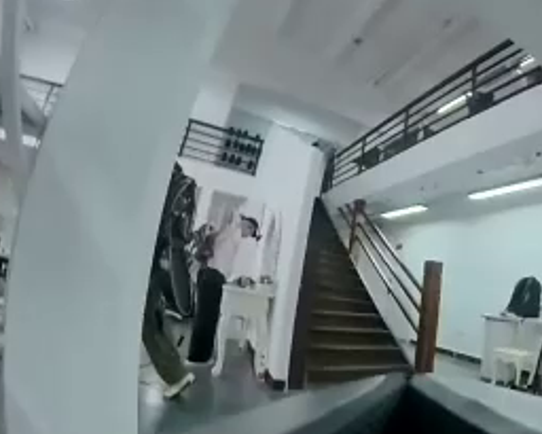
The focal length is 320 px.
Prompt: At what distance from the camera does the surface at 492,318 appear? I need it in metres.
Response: 2.78 m

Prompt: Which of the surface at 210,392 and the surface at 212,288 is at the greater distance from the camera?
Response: the surface at 212,288

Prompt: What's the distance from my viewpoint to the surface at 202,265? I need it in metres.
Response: 3.22 m

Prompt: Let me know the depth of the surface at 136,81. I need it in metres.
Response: 0.63 m

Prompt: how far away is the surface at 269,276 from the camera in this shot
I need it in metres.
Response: 3.07 m

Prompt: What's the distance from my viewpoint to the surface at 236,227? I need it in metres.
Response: 3.36 m

